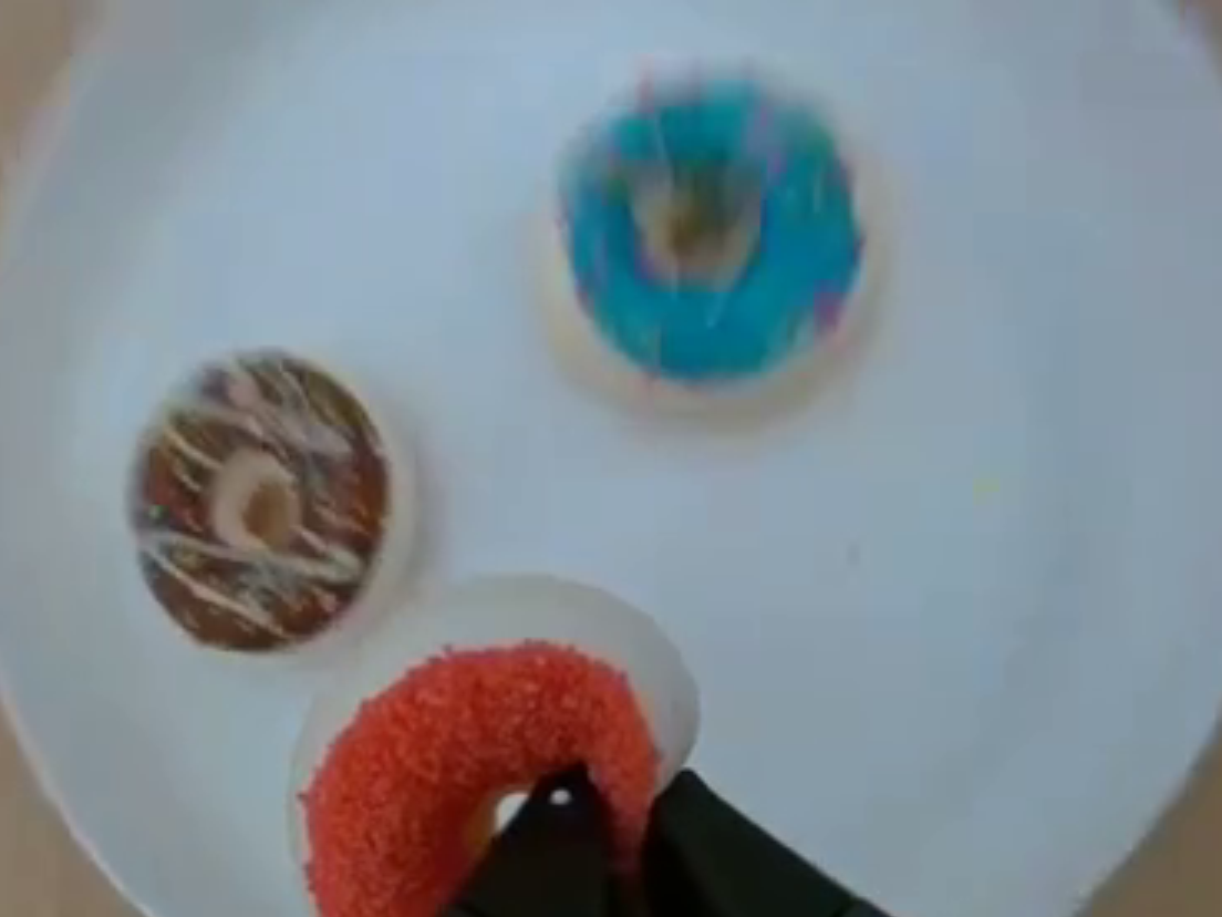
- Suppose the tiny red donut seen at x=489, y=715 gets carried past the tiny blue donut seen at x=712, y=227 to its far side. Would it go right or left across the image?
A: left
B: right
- B
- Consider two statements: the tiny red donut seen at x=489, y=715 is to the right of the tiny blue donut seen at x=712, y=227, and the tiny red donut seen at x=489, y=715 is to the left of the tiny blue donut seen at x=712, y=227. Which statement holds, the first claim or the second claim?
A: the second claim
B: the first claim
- A
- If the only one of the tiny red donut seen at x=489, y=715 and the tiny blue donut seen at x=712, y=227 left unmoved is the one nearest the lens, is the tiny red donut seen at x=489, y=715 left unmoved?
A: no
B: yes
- B
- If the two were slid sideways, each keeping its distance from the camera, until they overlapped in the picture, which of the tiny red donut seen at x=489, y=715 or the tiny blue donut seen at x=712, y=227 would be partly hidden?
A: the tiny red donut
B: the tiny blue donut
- B
